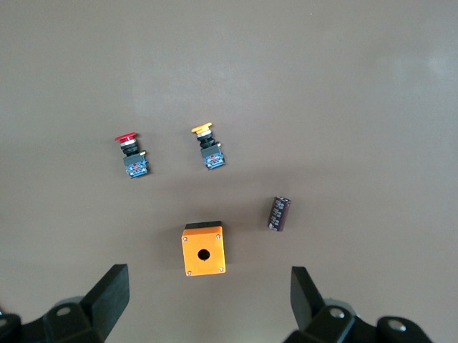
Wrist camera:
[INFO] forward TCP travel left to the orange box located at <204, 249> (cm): 31.8
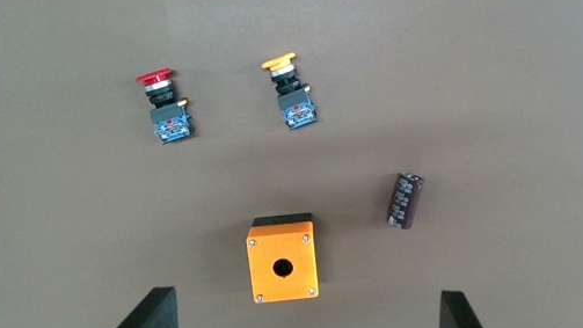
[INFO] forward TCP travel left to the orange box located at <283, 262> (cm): 33.0
